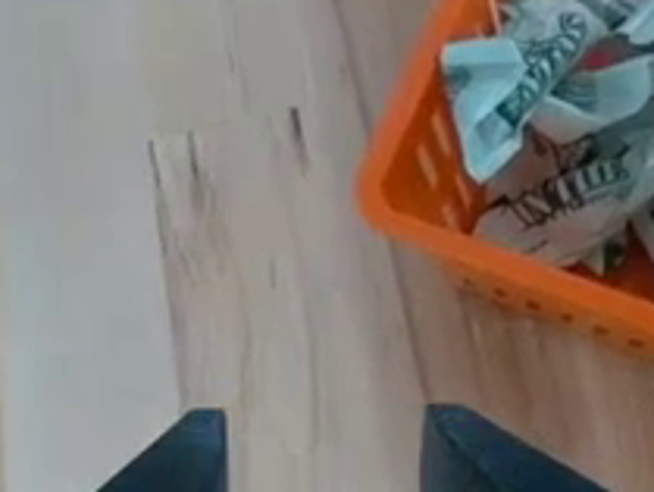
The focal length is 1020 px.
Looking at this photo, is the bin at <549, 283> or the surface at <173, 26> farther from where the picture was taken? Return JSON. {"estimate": "surface at <173, 26>"}
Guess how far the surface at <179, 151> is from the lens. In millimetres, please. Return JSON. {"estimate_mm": 252}
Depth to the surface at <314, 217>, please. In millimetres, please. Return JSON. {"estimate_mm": 241}
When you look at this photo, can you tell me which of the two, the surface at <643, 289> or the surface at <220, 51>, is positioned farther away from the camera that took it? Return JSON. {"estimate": "surface at <220, 51>"}
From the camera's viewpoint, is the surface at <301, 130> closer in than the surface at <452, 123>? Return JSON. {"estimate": false}
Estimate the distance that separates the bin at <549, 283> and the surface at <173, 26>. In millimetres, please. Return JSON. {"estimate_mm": 138}
